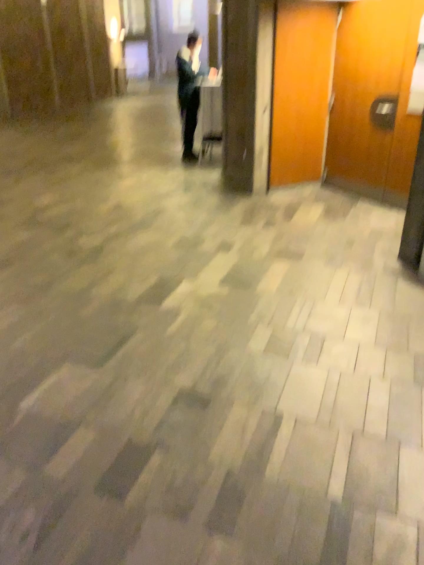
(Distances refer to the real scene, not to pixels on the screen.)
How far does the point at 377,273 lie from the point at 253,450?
2.37 m

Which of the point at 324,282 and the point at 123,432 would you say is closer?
the point at 123,432

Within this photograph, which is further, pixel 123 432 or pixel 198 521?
pixel 123 432

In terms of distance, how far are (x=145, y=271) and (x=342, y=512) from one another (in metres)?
2.68

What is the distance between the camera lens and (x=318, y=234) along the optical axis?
494cm

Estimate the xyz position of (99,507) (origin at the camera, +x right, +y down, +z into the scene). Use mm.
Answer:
(-451, 935, 1897)

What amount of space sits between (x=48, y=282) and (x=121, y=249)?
91 centimetres

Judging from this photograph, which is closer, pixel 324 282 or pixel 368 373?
pixel 368 373

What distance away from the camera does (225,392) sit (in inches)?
101

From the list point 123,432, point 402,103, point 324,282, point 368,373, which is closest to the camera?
point 123,432

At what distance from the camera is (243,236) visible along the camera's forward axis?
16.0 ft

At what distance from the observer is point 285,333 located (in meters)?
3.13

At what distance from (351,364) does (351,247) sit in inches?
81.4

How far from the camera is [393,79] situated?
4902 mm

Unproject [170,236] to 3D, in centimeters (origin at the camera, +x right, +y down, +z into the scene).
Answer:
(-43, -42, 494)

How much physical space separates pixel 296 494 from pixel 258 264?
8.08ft

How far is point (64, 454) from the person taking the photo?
216cm

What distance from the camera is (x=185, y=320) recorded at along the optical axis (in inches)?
131

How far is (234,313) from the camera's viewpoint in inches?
134

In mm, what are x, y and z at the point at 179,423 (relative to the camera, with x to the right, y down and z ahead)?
(-161, 737, 2344)

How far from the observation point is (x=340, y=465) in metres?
2.08

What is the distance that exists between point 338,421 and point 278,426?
30 centimetres

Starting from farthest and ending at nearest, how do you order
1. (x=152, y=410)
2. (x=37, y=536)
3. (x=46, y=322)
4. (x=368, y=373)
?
(x=46, y=322), (x=368, y=373), (x=152, y=410), (x=37, y=536)
